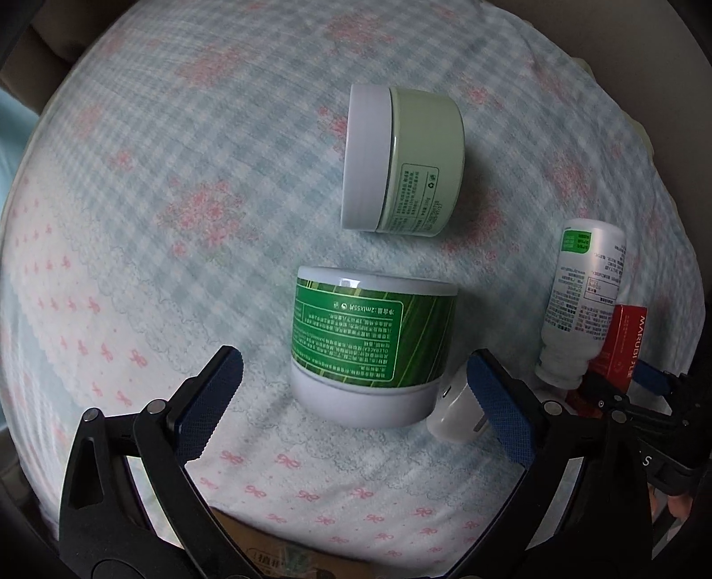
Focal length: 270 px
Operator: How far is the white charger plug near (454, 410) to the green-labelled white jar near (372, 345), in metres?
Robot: 0.088 metres.
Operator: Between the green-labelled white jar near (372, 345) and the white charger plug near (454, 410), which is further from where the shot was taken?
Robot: The white charger plug.
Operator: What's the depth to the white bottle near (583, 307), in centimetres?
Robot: 11.1 centimetres.
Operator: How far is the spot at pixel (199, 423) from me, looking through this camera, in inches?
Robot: 2.7 inches.
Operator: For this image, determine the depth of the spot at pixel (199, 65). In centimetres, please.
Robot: 12.2 centimetres.
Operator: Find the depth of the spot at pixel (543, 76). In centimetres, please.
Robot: 13.4 centimetres.
